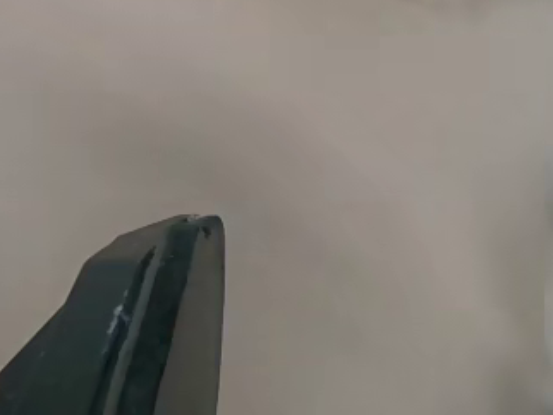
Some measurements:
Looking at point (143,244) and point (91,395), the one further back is point (143,244).
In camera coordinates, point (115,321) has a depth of 2.7 inches.
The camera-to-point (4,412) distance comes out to 2.5 inches.
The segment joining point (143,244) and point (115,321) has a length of 0.6 inches.
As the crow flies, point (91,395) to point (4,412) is 0.3 inches.
